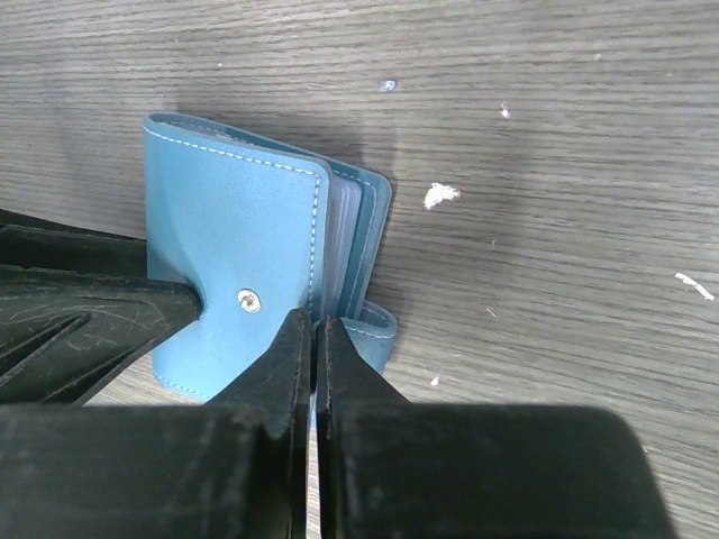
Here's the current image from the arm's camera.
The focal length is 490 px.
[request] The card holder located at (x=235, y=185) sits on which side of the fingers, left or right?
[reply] Left, as far as I can tell.
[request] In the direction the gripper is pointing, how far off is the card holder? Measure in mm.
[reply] 26 mm or so.
